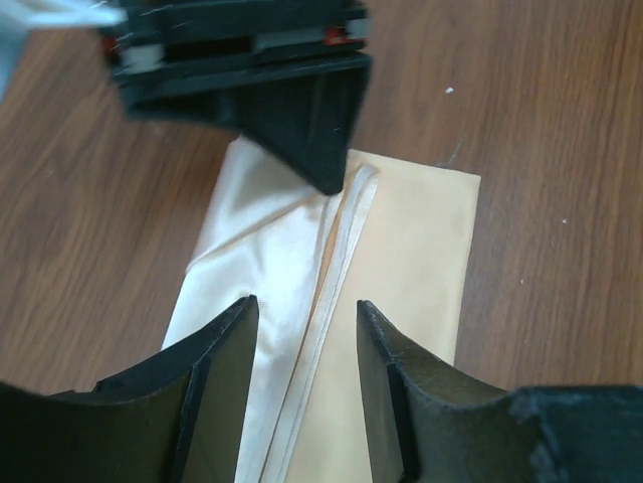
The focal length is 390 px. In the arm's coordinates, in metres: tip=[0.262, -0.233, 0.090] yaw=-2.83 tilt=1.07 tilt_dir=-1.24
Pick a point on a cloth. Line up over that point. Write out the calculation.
Cloth: pixel (387, 242)
Spot straight below the gripper: (314, 317)
Error right in the picture ≈ 0.043 m
Error up in the picture ≈ 0.044 m
Picture right, in the arm's axes = (cos(yaw), sin(yaw)) = (cos(-2.83), sin(-2.83)) = (-0.952, -0.307)
Picture up, in the arm's axes = (-sin(yaw), cos(yaw)) = (0.307, -0.952)
Move = error right * picture right + error up * picture up = 0.043 * (-0.952, -0.307) + 0.044 * (0.307, -0.952) = (-0.027, -0.055) m
New position = tip + move = (0.262, -0.233) + (-0.027, -0.055) = (0.235, -0.288) m
Distance to move = sqrt((-0.027)^2 + (-0.055)^2) = 0.061 m
Lined up before moving (within 0.02 m)? 0.061 >= 0.02, so no
